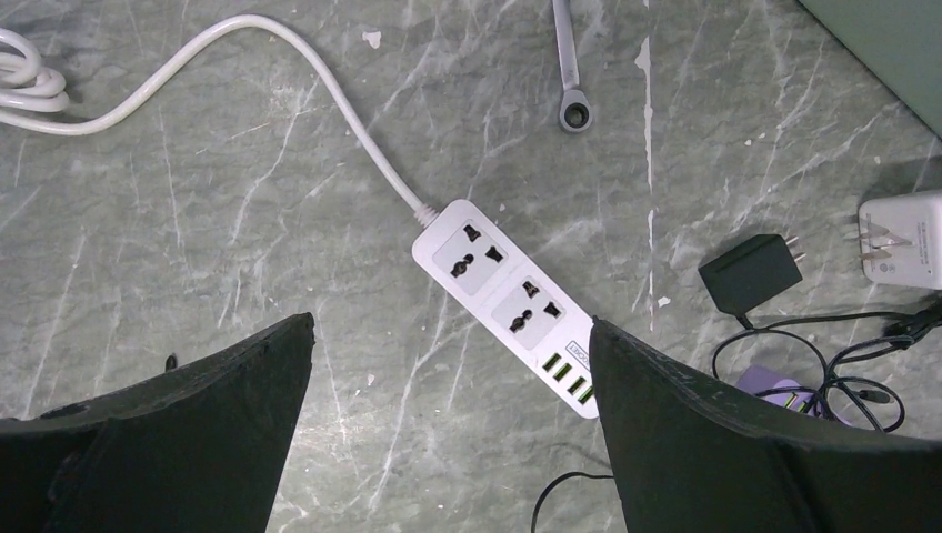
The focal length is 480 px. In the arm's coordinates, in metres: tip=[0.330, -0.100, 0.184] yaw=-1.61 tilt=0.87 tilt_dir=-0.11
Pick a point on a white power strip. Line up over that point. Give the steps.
White power strip: at (511, 305)
Spot straight below the gripper: (441, 290)
Gap right in the picture ≈ 0.042 m
Gap up in the picture ≈ -0.007 m
Picture right, in the arm's axes = (cos(yaw), sin(yaw)) = (cos(-1.61), sin(-1.61)) = (-0.039, -0.999)
Picture up, in the arm's axes = (-sin(yaw), cos(yaw)) = (0.999, -0.039)
Move = gap right × picture right + gap up × picture up = 0.042 × (-0.039, -0.999) + (-0.007) × (0.999, -0.039) = (-0.009, -0.042) m
New position = tip + move = (0.330, -0.100) + (-0.009, -0.042) = (0.321, -0.142) m
Distance to move = √((-0.009)² + (-0.042)²) = 0.043 m
Already lined up (within 0.02 m)? 0.043 ≥ 0.02, so no
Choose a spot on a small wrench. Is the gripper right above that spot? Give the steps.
Small wrench: at (569, 67)
Spot straight below the gripper: (441, 290)
Gap right in the picture ≈ 0.081 m
Gap up in the picture ≈ 0.144 m
Picture right, in the arm's axes = (cos(yaw), sin(yaw)) = (cos(-1.61), sin(-1.61)) = (-0.039, -0.999)
Picture up, in the arm's axes = (-sin(yaw), cos(yaw)) = (0.999, -0.039)
Move = gap right × picture right + gap up × picture up = 0.081 × (-0.039, -0.999) + 0.144 × (0.999, -0.039) = (0.141, -0.087) m
New position = tip + move = (0.330, -0.100) + (0.141, -0.087) = (0.471, -0.187) m
Distance to move = √(0.141² + (-0.087)²) = 0.166 m
Lined up (within 0.02 m)? 0.166 ≥ 0.02, so no
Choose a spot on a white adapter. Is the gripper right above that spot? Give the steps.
White adapter: at (905, 239)
Spot straight below the gripper: (441, 290)
Gap right in the picture ≈ 0.288 m
Gap up in the picture ≈ 0.035 m
Picture right, in the arm's axes = (cos(yaw), sin(yaw)) = (cos(-1.61), sin(-1.61)) = (-0.039, -0.999)
Picture up, in the arm's axes = (-sin(yaw), cos(yaw)) = (0.999, -0.039)
Move = gap right × picture right + gap up × picture up = 0.288 × (-0.039, -0.999) + 0.035 × (0.999, -0.039) = (0.024, -0.289) m
New position = tip + move = (0.330, -0.100) + (0.024, -0.289) = (0.354, -0.389) m
Distance to move = √(0.024² + (-0.289)²) = 0.290 m
Lined up (within 0.02 m)? 0.290 ≥ 0.02, so no
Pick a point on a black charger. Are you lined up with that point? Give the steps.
Black charger: at (753, 272)
Spot straight below the gripper: (441, 290)
Gap right in the picture ≈ 0.198 m
Gap up in the picture ≈ 0.014 m
Picture right, in the arm's axes = (cos(yaw), sin(yaw)) = (cos(-1.61), sin(-1.61)) = (-0.039, -0.999)
Picture up, in the arm's axes = (-sin(yaw), cos(yaw)) = (0.999, -0.039)
Move = gap right × picture right + gap up × picture up = 0.198 × (-0.039, -0.999) + 0.014 × (0.999, -0.039) = (0.006, -0.198) m
New position = tip + move = (0.330, -0.100) + (0.006, -0.198) = (0.336, -0.298) m
Distance to move = √(0.006² + (-0.198)²) = 0.198 m
Lined up (within 0.02 m)? 0.198 ≥ 0.02, so no
